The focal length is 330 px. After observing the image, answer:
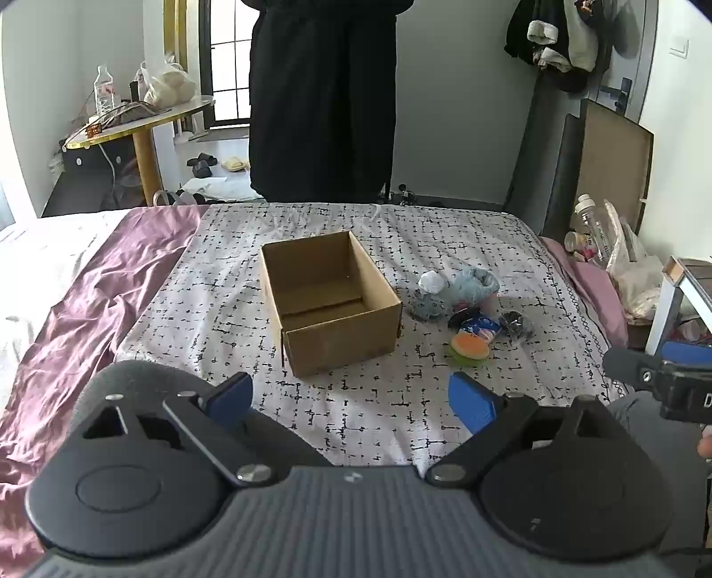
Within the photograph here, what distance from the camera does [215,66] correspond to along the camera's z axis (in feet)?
8.13

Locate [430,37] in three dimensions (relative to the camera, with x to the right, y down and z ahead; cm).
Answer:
(36.4, -121.4, 115.8)

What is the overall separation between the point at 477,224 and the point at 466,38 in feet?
3.73

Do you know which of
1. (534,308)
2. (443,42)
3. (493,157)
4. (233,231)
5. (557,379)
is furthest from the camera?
(493,157)

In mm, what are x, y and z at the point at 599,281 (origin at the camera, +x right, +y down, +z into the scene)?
(577, -38, 618)

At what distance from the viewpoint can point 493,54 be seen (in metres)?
1.18

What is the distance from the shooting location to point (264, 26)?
0.70 m

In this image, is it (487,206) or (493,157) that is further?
(487,206)

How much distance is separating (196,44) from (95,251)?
2.97 metres

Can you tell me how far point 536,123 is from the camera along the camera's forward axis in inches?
52.71

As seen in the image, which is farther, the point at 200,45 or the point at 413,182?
the point at 200,45

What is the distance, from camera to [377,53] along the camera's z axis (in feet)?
2.59

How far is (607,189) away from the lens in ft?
2.46

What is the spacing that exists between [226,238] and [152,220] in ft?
0.82

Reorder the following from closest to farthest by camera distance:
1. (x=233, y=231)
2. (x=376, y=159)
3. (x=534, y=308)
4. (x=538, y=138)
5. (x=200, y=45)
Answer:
1. (x=534, y=308)
2. (x=233, y=231)
3. (x=376, y=159)
4. (x=538, y=138)
5. (x=200, y=45)

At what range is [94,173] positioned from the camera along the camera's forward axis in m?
1.04

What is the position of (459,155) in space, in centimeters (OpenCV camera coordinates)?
(57.7, -76.4, 159.9)

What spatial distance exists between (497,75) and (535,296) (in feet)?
4.43

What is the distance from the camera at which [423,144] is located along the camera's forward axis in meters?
1.57

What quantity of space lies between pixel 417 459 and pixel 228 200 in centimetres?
168.3

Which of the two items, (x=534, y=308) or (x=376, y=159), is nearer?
(x=534, y=308)

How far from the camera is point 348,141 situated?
95.3 centimetres

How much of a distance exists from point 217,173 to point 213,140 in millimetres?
1049
